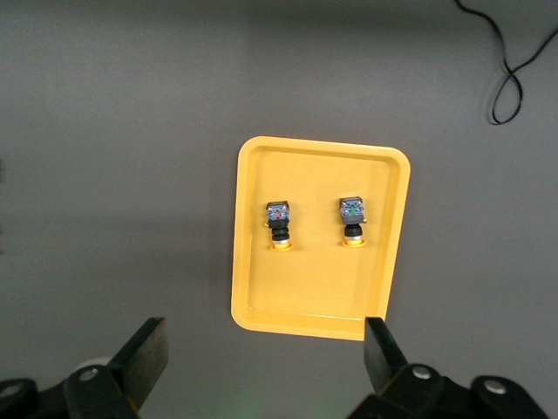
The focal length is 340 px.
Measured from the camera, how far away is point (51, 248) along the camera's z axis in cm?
60.4

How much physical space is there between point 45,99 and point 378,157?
54.5 cm

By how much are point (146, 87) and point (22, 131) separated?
230 millimetres

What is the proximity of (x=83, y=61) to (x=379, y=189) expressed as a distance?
51.6cm

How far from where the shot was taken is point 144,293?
0.616 m

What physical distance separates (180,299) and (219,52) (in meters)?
0.427

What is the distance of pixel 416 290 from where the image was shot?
1.936 ft

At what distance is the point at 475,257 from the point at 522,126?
22.1 centimetres

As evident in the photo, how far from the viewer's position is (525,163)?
1.745 feet

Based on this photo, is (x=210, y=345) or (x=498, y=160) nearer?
(x=498, y=160)

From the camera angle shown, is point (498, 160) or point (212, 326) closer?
point (498, 160)

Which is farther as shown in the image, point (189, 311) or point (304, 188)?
point (189, 311)

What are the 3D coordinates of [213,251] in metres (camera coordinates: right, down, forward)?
(-0.119, 0.072, 0.591)

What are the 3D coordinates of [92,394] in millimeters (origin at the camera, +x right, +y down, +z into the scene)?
(-55, 54, 98)

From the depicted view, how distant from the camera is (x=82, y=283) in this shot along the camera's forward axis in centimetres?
61.8

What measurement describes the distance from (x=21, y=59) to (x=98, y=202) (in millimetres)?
251

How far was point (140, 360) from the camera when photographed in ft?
0.413

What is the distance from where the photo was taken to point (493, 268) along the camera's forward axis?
57.4cm

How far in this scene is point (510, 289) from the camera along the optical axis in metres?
0.582

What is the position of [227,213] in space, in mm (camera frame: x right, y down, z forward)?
(-91, 4, 574)

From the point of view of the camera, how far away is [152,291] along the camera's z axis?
2.015 ft
